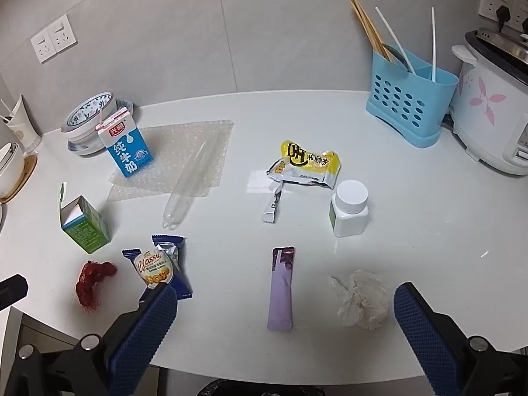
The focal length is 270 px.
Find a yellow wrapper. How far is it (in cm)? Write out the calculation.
Pixel: (297, 166)
Edges: (278, 159), (337, 174)
Size in pixels = sqrt((337 - 278)^2 + (174 - 159)^2) = 61 px
Actual size: about 9.1 cm
Depth = focal length * actual size / size in pixels = 270 * 9.1 / 61 = 40.3 cm
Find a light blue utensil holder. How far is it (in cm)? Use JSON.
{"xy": [413, 103], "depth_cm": 39.2}
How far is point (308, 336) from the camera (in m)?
0.274
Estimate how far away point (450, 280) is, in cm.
29.5
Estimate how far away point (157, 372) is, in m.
0.846
